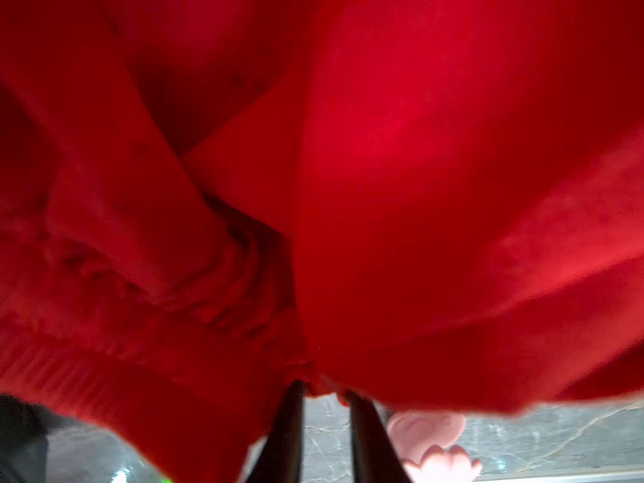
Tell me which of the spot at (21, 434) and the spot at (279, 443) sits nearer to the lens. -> spot at (279, 443)
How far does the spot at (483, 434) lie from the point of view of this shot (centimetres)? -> 16.9
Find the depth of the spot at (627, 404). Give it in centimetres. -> 15.9
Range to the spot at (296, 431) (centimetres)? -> 7.3
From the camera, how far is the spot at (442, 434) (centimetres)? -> 13.9
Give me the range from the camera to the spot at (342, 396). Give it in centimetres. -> 9.9
